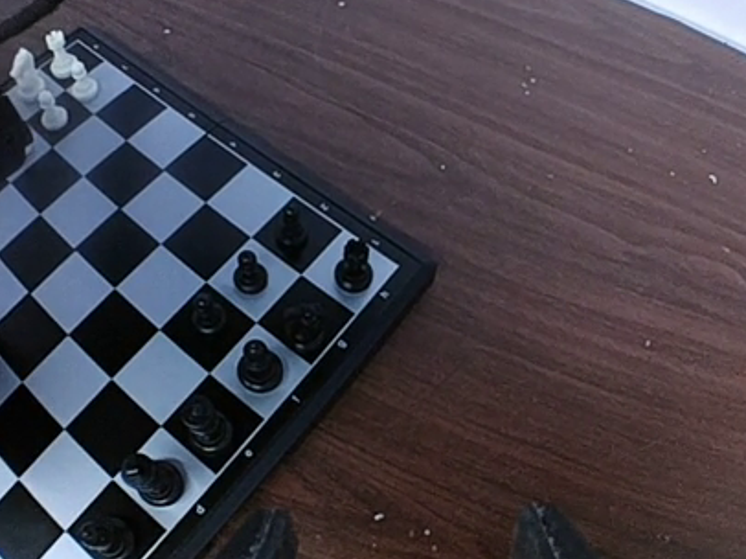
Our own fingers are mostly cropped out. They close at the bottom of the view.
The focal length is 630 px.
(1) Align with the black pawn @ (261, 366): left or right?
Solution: Left
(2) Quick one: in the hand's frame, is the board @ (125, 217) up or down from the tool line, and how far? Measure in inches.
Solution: 1.4 inches down
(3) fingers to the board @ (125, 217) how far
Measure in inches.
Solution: 9.7 inches
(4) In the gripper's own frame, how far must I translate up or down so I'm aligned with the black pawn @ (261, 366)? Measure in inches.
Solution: 2.7 inches down
